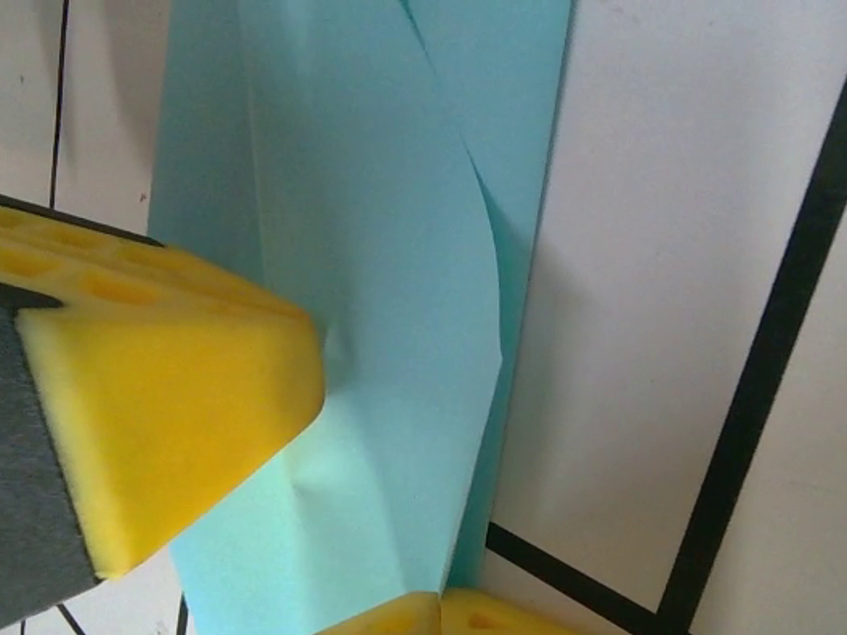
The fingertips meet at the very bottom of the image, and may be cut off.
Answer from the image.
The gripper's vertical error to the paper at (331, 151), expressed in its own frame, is six centimetres up.
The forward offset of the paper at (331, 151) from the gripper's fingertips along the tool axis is four centimetres.
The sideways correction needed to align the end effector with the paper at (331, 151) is two centimetres to the left.
